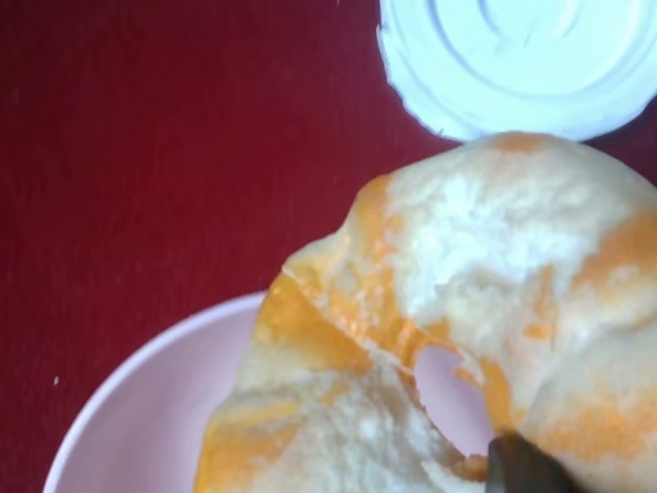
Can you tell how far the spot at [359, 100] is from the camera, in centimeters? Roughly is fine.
approx. 29cm
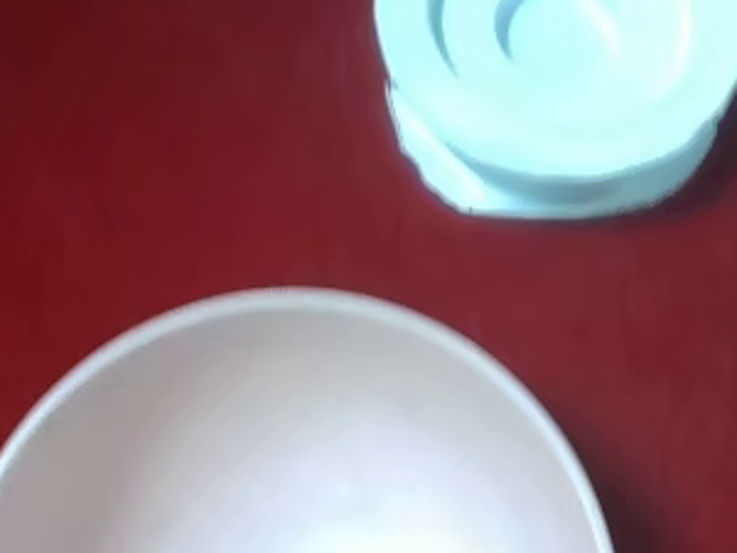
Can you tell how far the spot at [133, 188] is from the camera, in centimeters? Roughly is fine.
approx. 44cm
